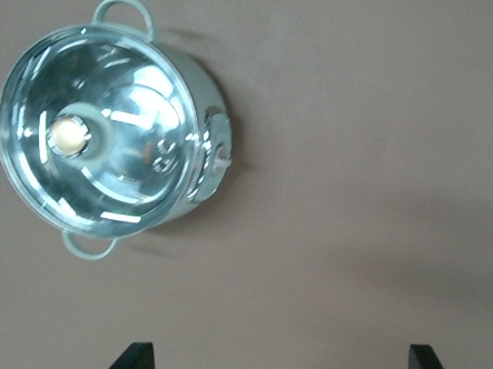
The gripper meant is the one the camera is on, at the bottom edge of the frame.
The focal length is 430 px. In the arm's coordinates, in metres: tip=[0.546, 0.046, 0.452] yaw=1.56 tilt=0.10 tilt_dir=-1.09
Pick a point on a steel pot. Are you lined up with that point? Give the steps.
Steel pot: at (106, 150)
Spot straight below the gripper: (329, 205)
Gap right in the picture ≈ -0.228 m
Gap up in the picture ≈ 0.085 m
Picture right, in the arm's axes = (cos(yaw), sin(yaw)) = (cos(1.56), sin(1.56)) = (0.011, 1.000)
Picture up, in the arm's axes = (-sin(yaw), cos(yaw)) = (-1.000, 0.011)
Move = gap right × picture right + gap up × picture up = -0.228 × (0.011, 1.000) + 0.085 × (-1.000, 0.011) = (-0.088, -0.227) m
Goal = tip + move = (0.546, 0.046) + (-0.088, -0.227) = (0.458, -0.181) m
Length of the move = √((-0.088)² + (-0.227)²) = 0.243 m
Lined up (within 0.02 m)? 0.243 ≥ 0.02, so no
